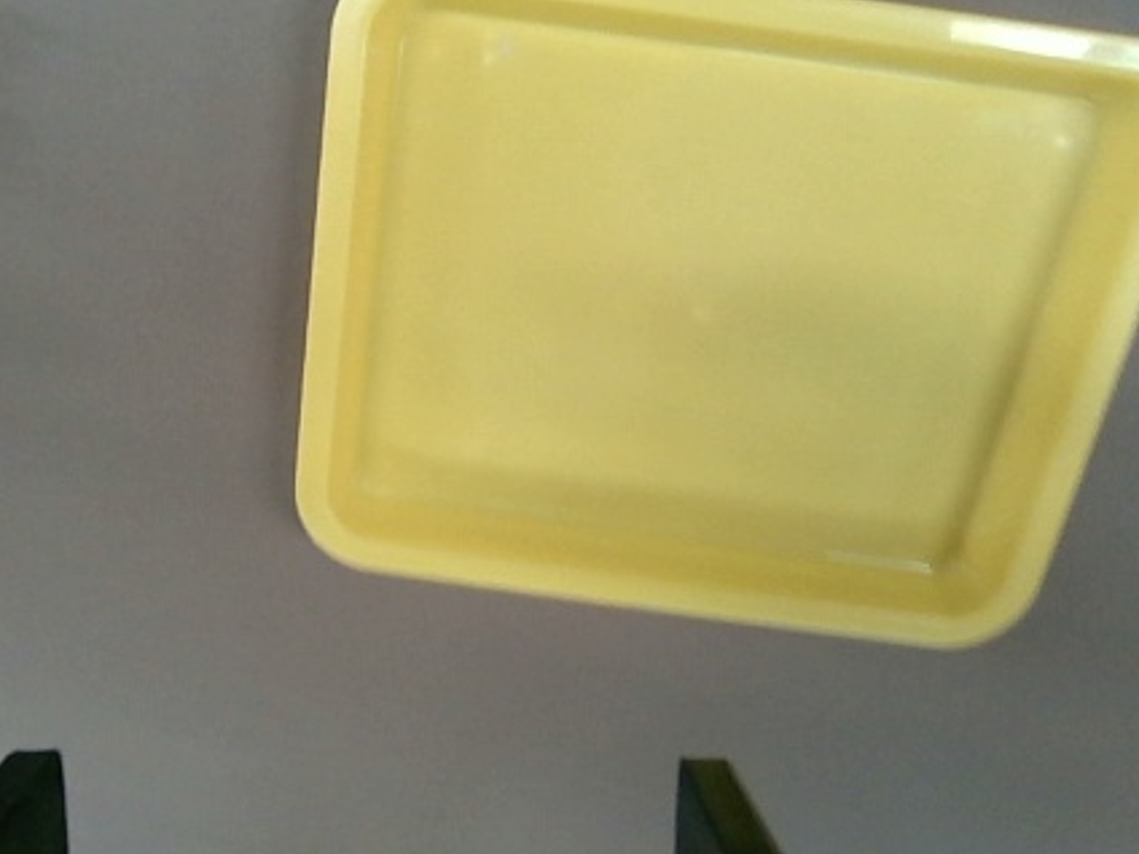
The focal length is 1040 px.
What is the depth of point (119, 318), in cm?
46.6
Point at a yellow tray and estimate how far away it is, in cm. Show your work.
Location: (729, 299)
Endpoints: (315, 244), (1124, 353)
Size in pixels = sqrt((1124 - 315)^2 + (353 - 244)^2) = 816 px
Physical size: about 33.3 cm
Depth = focal length * physical size / size in pixels = 1040 * 33.3 / 816 = 42.4 cm
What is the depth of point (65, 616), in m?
0.522
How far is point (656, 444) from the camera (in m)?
0.472
